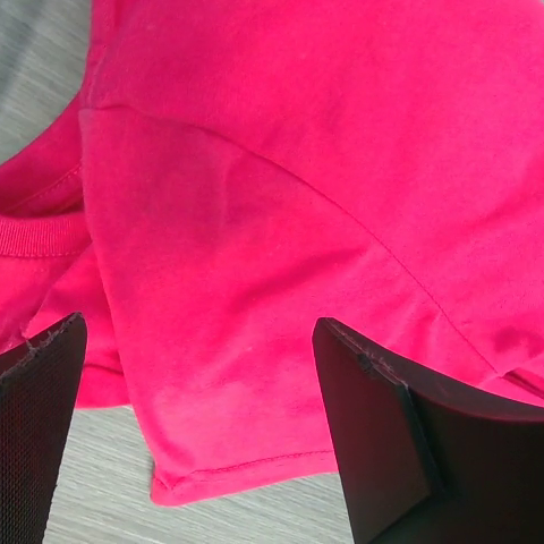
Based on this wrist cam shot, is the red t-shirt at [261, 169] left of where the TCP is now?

No.

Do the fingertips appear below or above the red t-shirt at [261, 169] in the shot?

Below.

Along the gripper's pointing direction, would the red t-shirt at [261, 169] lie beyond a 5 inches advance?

No.

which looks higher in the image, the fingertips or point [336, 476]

The fingertips.

